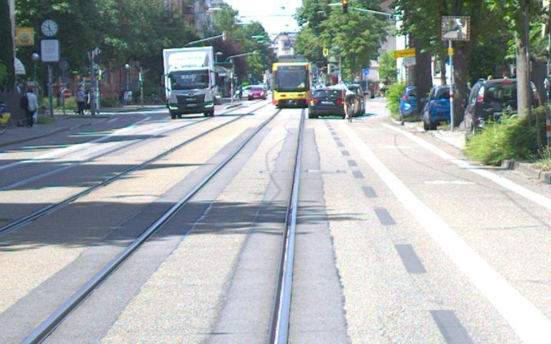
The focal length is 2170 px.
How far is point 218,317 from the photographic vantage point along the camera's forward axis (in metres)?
13.9

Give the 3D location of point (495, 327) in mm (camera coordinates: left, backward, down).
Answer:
(-1324, -13033, 934)

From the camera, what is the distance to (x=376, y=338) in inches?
499

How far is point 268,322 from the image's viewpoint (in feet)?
44.9

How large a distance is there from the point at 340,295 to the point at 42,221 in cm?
966

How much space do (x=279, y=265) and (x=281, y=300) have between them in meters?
2.77

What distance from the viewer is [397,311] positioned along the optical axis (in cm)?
1416

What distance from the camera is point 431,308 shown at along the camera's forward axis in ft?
46.9

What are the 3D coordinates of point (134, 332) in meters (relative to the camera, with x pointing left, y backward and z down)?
(0.86, -13.26, 0.97)

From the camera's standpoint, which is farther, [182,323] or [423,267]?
[423,267]

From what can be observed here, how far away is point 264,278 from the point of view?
16725 millimetres

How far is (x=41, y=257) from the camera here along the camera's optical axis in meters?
19.0

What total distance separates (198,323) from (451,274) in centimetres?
358

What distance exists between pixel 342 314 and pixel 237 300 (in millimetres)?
1198

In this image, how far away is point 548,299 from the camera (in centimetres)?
1487

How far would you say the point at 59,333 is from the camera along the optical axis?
523 inches

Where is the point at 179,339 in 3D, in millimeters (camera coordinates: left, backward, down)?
(564, -12712, 971)

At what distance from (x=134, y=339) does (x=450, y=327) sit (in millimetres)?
1900

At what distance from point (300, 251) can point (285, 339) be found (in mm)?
6543
